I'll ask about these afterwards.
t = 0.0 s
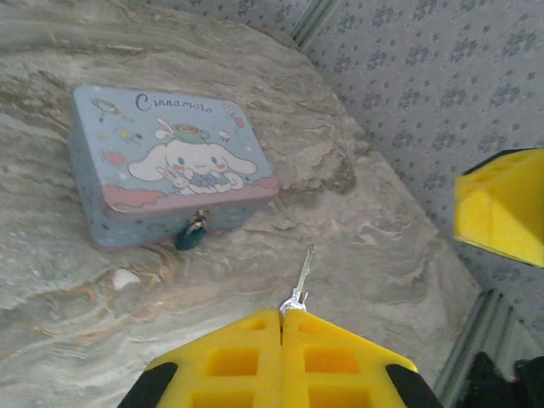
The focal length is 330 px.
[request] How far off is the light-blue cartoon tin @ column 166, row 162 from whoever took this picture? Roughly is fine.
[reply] 288 mm
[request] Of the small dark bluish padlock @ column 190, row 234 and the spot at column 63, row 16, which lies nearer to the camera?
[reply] The small dark bluish padlock @ column 190, row 234
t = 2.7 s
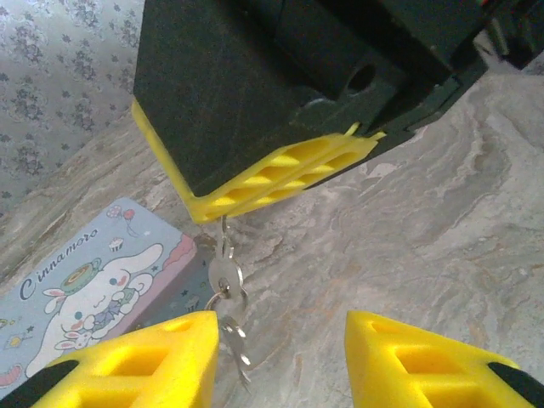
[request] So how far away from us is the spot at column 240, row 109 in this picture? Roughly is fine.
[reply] 61 mm
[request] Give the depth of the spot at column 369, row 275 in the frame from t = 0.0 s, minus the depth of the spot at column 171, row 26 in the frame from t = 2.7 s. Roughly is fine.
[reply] 405 mm
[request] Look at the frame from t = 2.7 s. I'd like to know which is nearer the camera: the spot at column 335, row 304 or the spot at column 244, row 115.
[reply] The spot at column 244, row 115
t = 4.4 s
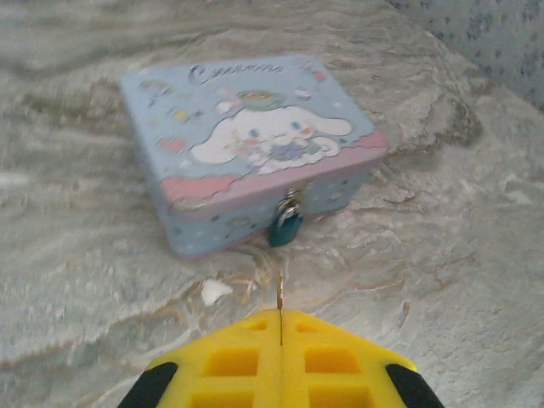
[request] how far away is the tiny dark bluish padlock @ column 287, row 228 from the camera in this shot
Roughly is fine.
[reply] 253 mm
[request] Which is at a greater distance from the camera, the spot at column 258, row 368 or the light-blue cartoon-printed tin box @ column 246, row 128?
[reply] The light-blue cartoon-printed tin box @ column 246, row 128
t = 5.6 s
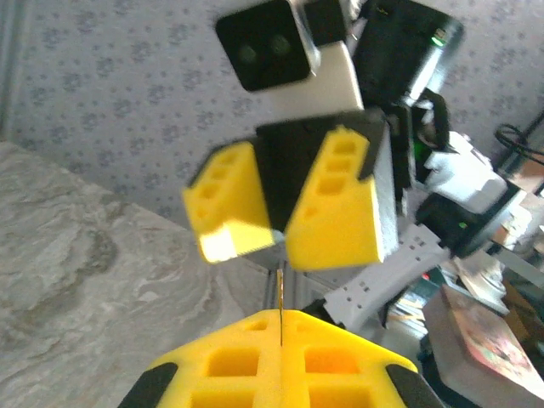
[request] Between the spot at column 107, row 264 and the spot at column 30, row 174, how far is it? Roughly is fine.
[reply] 271 mm
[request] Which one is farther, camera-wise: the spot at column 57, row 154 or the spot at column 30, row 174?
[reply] The spot at column 57, row 154
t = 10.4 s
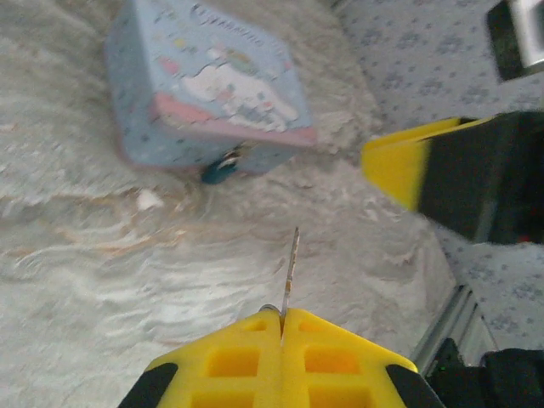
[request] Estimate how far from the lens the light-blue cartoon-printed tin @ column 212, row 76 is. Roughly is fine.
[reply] 266 mm
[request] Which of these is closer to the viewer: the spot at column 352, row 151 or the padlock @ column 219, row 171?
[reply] The padlock @ column 219, row 171
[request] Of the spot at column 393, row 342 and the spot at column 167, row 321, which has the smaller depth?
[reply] The spot at column 167, row 321
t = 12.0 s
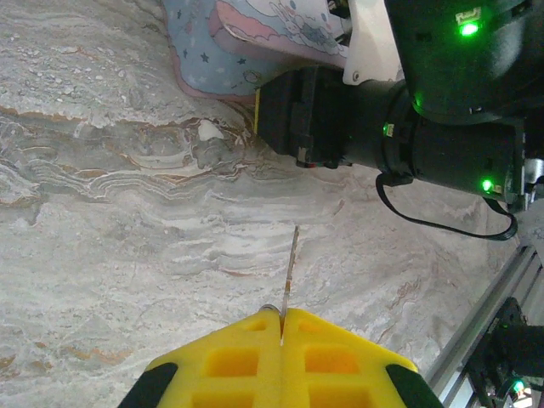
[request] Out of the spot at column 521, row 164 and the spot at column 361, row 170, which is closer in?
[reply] The spot at column 521, row 164
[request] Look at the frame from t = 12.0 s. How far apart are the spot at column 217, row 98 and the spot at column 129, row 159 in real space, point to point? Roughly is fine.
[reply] 93 mm
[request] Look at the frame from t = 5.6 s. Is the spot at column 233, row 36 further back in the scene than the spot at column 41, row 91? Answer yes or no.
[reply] No
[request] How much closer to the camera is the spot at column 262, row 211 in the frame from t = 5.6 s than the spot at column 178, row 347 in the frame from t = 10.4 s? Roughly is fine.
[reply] 69 mm
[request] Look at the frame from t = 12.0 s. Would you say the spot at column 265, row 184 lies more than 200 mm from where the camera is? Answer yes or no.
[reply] Yes
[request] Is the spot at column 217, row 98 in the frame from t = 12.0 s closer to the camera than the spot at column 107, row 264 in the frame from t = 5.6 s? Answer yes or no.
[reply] Yes
